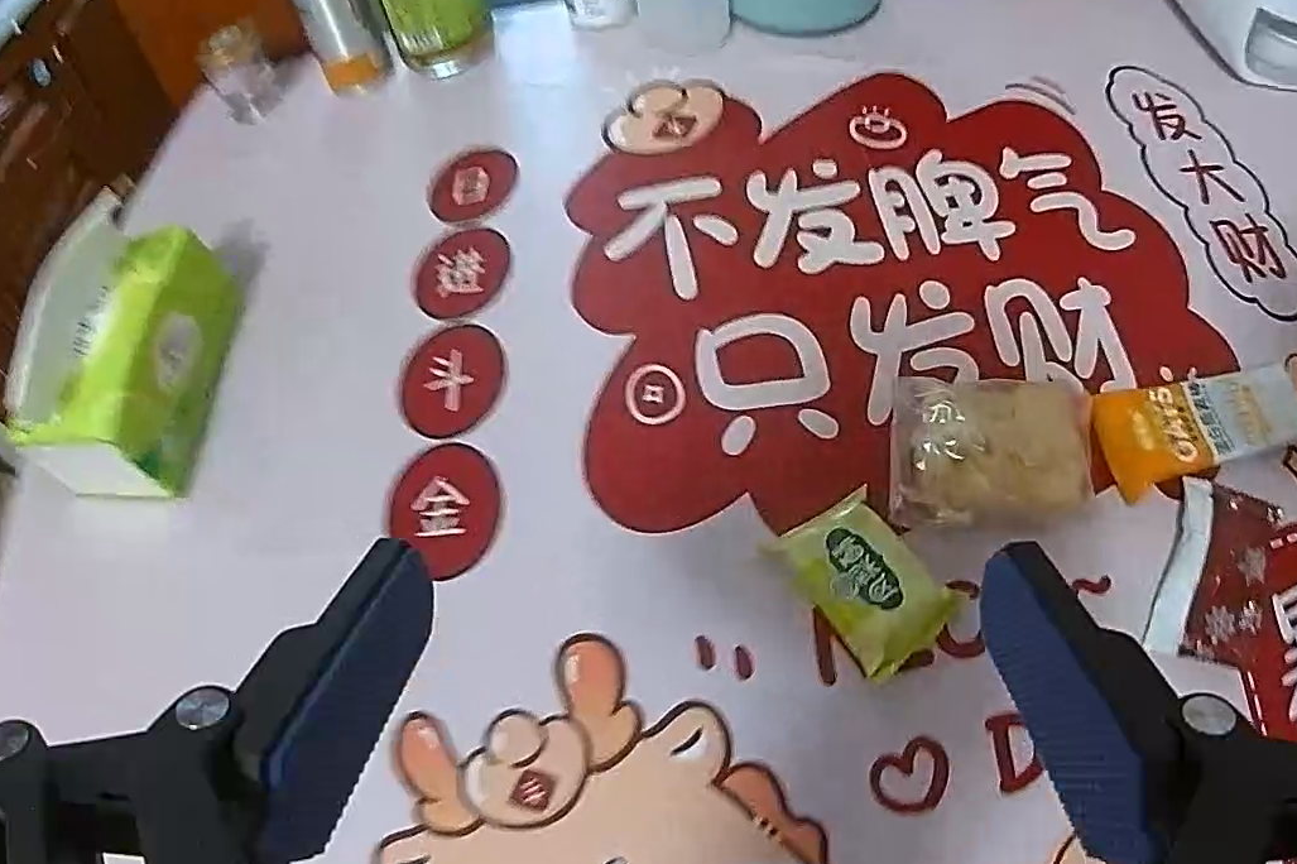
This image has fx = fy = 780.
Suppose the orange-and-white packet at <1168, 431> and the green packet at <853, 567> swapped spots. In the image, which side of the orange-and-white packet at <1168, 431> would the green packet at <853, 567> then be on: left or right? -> right
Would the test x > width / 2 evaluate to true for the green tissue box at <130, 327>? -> no
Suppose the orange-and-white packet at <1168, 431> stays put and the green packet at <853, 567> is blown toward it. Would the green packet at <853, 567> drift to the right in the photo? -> yes
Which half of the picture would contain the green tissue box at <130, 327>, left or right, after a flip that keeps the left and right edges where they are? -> left
